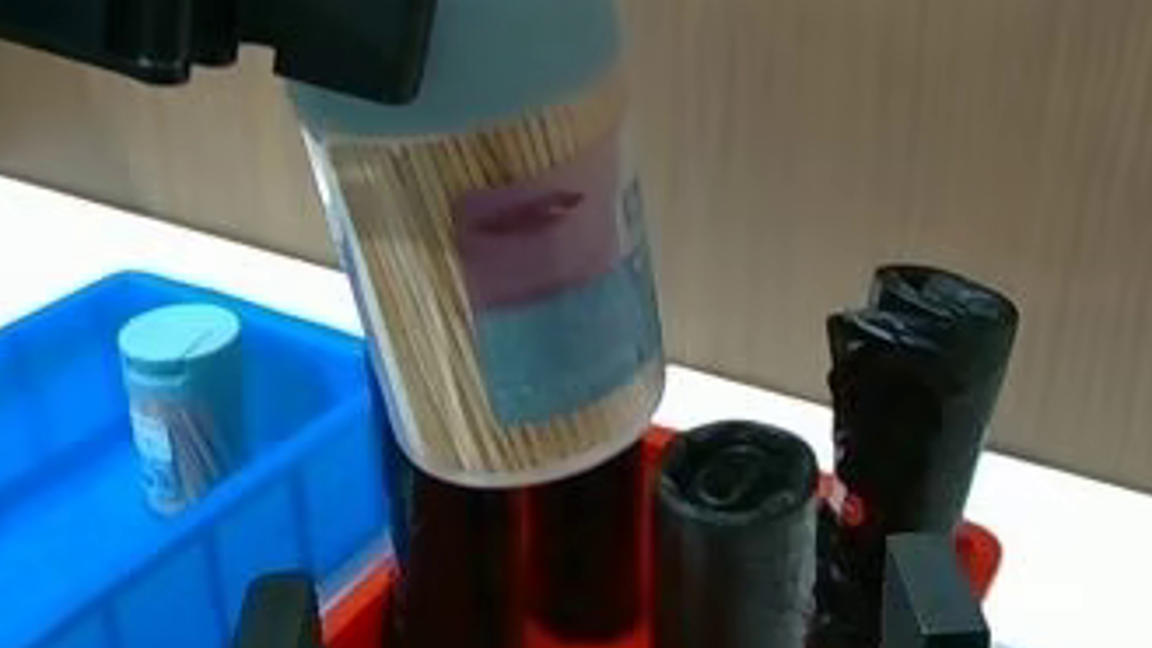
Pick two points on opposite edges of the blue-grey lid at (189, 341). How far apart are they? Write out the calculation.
Actual span ≈ 4.7 cm
Endpoints: (120, 341), (236, 341)
Apparent span = 236 − 120 = 116 px
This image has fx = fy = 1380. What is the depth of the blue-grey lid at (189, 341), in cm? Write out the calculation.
Depth = focal length × actual span ÷ apparent span = 1380 × 4.7 ÷ 116 = 55.9 cm
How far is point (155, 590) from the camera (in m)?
0.465
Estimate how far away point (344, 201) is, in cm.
19.9
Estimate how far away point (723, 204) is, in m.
0.673
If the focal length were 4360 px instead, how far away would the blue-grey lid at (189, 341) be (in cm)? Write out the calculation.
Depth = focal length × actual span ÷ apparent span = 4360 × 4.7 ÷ 116 = 176.7 cm
